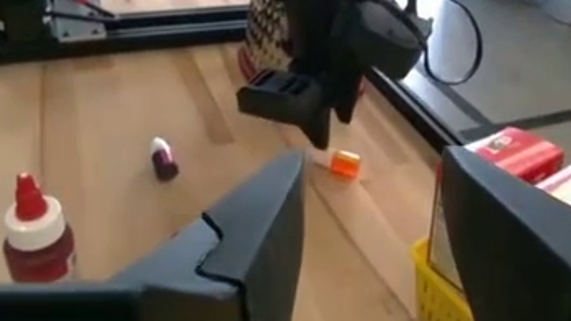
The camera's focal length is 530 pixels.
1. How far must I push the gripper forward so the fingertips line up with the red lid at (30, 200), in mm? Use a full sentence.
Only counting the approach direction, the red lid at (30, 200) is forward of the fingertip plane by 137 mm.
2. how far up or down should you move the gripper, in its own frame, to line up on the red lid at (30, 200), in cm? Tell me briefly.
It's 9.7 cm down.
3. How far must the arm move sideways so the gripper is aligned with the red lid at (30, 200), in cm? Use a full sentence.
The side offset from the fingertips to the red lid at (30, 200) works out to 16.7 cm to the left.
